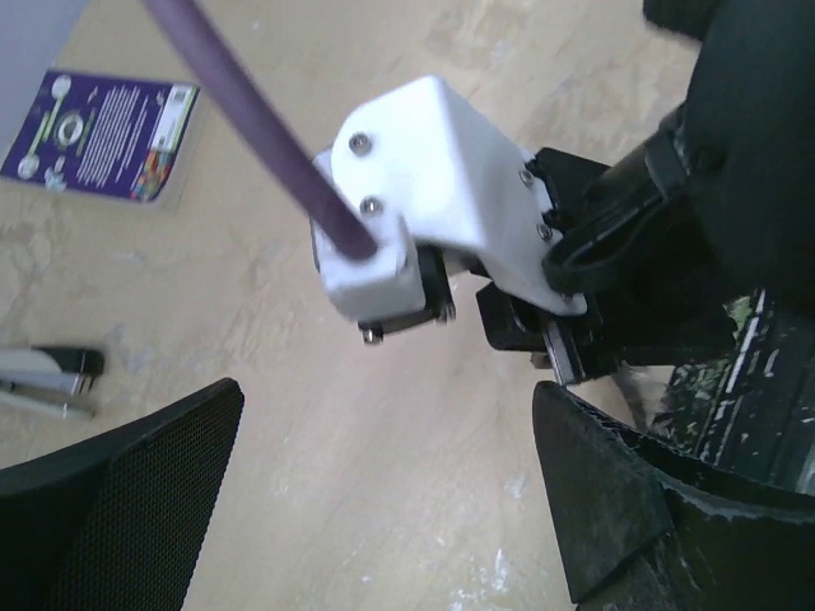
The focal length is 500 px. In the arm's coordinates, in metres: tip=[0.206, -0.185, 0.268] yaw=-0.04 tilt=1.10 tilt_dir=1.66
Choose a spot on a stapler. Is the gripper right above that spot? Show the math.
Stapler: at (41, 376)
Spot straight below the gripper: (475, 420)
Gap right in the picture ~ -0.386 m
Gap up in the picture ~ 0.040 m
Picture right, in the arm's axes = (cos(yaw), sin(yaw)) = (cos(-0.04), sin(-0.04)) = (0.999, -0.040)
Picture up, in the arm's axes = (-sin(yaw), cos(yaw)) = (0.040, 0.999)
Move = gap right * picture right + gap up * picture up = -0.386 * (0.999, -0.040) + 0.040 * (0.040, 0.999) = (-0.384, 0.055) m
New position = tip + move = (0.206, -0.185) + (-0.384, 0.055) = (-0.178, -0.130) m
Distance to move = sqrt((-0.384)**2 + 0.055**2) = 0.388 m
Lined up (within 0.02 m)? 0.388 >= 0.02, so no
